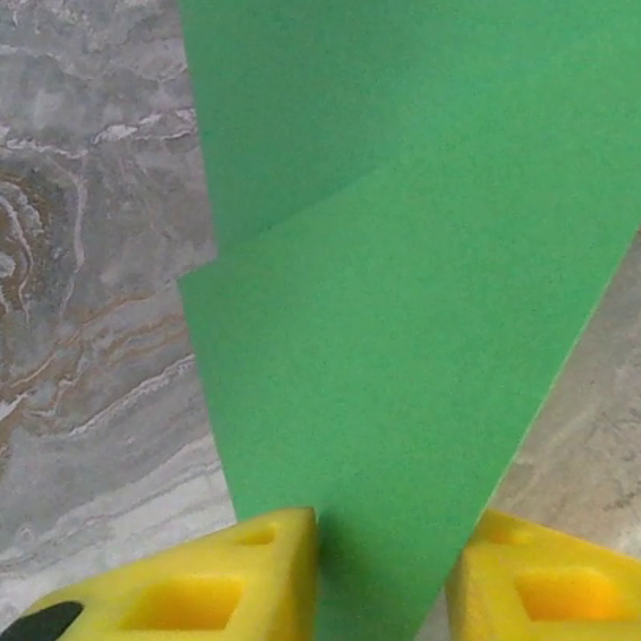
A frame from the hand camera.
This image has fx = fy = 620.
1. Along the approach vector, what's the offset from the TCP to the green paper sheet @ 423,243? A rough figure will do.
Roughly 15 mm.
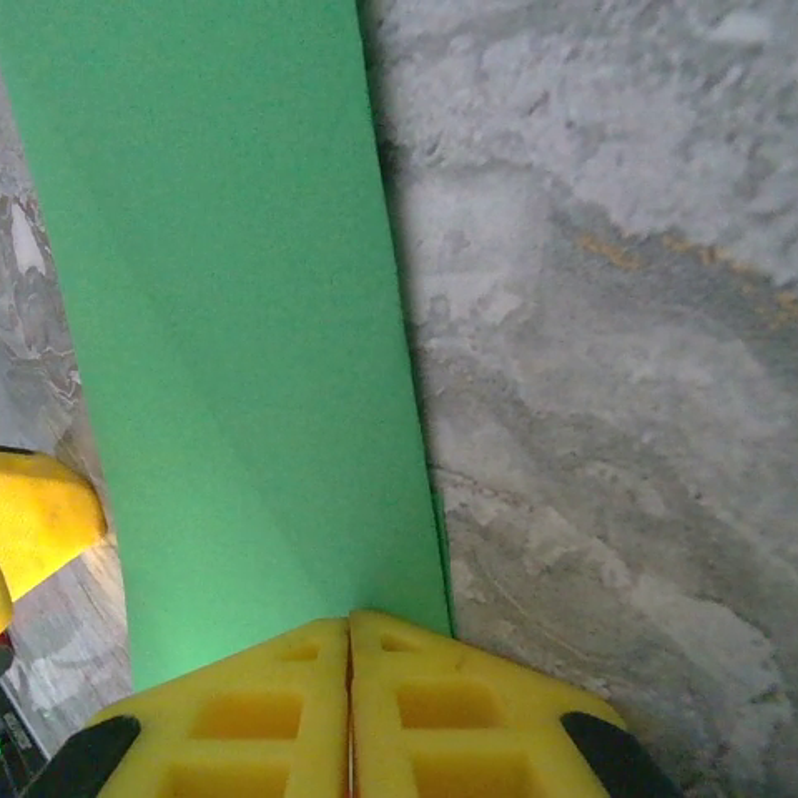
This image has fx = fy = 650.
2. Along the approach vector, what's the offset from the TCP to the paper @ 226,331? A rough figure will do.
Roughly 21 mm.
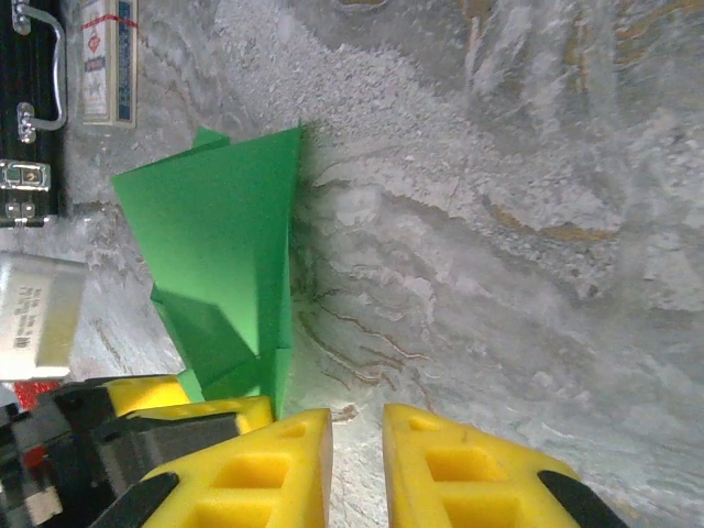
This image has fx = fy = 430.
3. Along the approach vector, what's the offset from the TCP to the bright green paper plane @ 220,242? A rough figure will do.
Roughly 110 mm.
